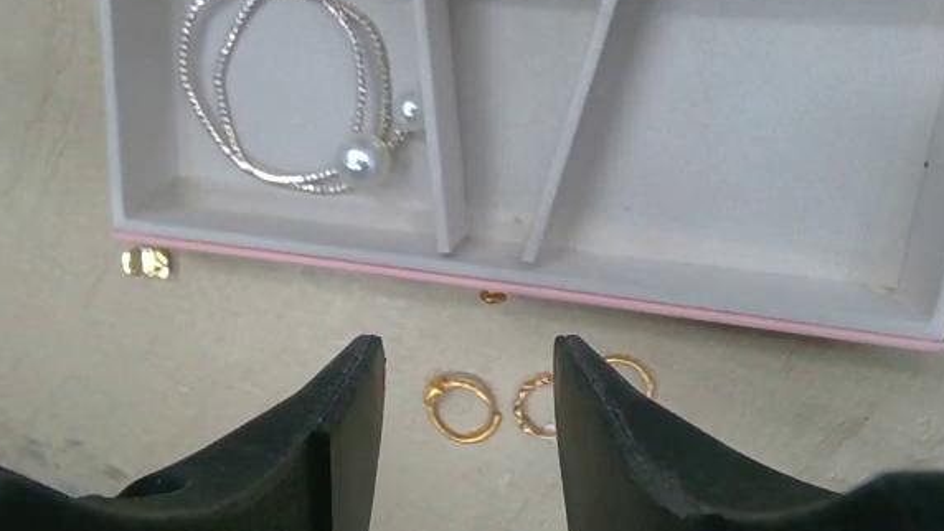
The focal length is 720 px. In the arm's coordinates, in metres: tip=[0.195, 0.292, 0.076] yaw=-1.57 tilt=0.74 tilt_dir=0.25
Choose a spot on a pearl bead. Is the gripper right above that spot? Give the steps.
Pearl bead: pixel (362, 154)
Going straight down, the gripper lands at: (520, 286)
Gap right in the image: about -0.041 m
Gap up in the image: about 0.039 m
Image right, in the arm's axes = (cos(yaw), sin(yaw)) = (cos(-1.57), sin(-1.57)) = (0.001, -1.000)
Image up, in the arm's axes = (-sin(yaw), cos(yaw)) = (1.000, 0.001)
Move = gap right * image right + gap up * image up = -0.041 * (0.001, -1.000) + 0.039 * (1.000, 0.001) = (0.039, 0.041) m
Goal = tip + move = (0.195, 0.292) + (0.039, 0.041) = (0.234, 0.333) m
Length of the move = sqrt(0.039^2 + 0.041^2) = 0.057 m
Lined up (within 0.02 m)? 0.057 >= 0.02, so no
